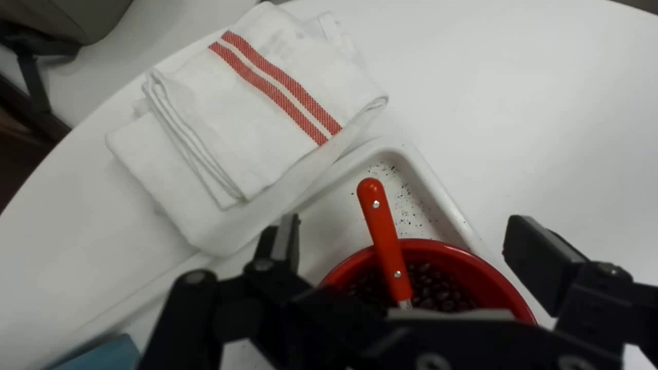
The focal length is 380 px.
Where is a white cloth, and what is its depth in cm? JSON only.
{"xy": [268, 103], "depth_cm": 29.4}
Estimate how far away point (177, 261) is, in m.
0.33
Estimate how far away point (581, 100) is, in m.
0.33
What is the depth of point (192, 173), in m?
0.28
